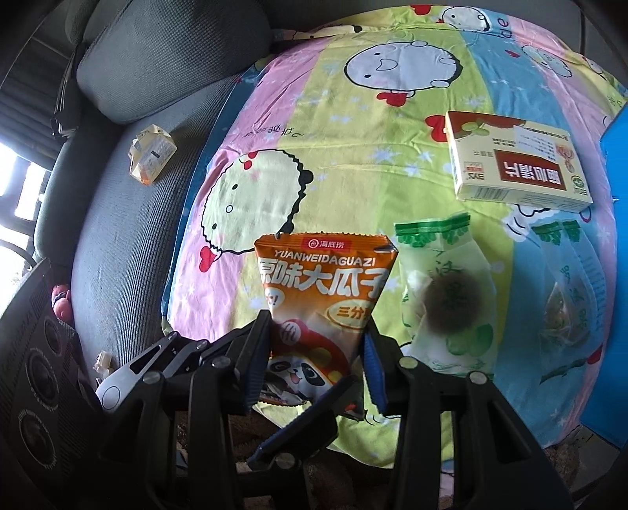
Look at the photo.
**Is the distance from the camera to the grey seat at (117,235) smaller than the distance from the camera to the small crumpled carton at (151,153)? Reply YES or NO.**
NO

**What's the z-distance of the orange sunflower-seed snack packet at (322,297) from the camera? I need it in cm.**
Roughly 10.3 centimeters

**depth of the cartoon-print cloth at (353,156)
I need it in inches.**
Roughly 8.4 inches

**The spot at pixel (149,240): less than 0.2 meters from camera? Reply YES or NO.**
NO

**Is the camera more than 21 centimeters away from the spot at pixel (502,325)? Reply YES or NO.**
NO

